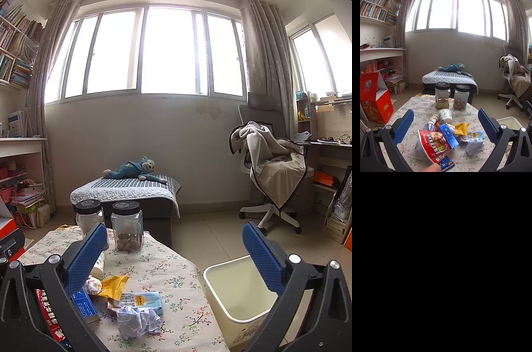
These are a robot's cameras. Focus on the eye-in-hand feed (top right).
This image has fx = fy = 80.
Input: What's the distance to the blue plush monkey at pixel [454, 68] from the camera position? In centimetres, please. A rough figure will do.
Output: It's roughly 108 centimetres from the lens.
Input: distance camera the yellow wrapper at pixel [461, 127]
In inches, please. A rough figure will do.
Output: I'd say 13 inches.
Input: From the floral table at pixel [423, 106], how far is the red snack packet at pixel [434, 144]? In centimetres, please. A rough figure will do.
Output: Roughly 36 centimetres in a straight line.
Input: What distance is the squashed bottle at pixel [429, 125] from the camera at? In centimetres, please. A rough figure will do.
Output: The depth is 33 centimetres.
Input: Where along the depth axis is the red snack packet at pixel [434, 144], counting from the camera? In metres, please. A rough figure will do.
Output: Somewhere near 0.22 metres.
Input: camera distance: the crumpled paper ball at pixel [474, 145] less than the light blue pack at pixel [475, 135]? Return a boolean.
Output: True
